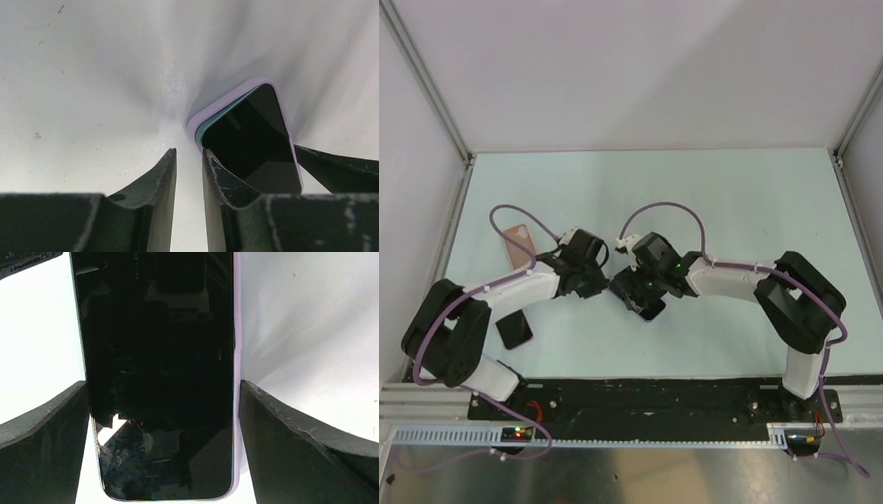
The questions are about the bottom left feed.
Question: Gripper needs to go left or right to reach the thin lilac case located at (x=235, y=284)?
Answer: right

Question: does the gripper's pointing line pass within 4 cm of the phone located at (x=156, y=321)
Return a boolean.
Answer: True

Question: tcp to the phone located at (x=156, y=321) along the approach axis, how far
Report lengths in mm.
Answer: 17

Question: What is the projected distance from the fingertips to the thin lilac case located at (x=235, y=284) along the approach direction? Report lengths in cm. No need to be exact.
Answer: 3

